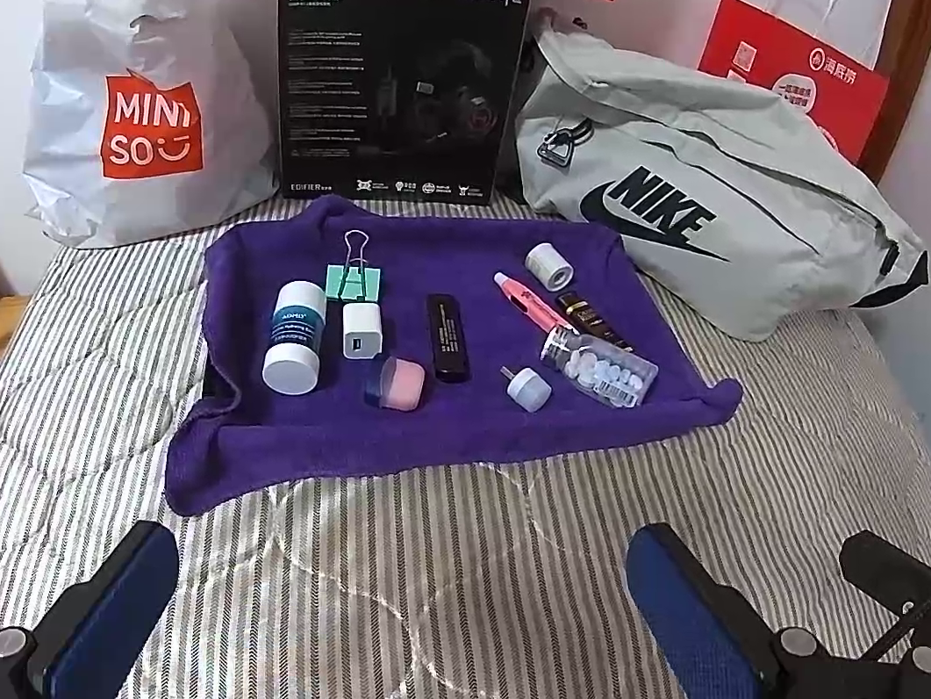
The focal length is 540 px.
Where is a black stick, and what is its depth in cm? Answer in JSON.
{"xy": [448, 337], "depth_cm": 38.1}
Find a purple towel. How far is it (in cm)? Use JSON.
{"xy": [455, 440], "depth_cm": 31.2}
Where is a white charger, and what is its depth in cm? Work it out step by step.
Pixel: (363, 330)
Opposite edges: (362, 302), (362, 359)
Apparent span = 359 - 302 = 57 px
Real span ≈ 3.9 cm
Depth = focal length × real span / apparent span = 540 × 3.9 / 57 = 36.9 cm
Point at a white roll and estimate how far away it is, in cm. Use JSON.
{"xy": [549, 264], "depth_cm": 42.7}
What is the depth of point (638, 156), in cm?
42.0
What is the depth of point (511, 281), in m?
0.428
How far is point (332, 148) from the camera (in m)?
0.471
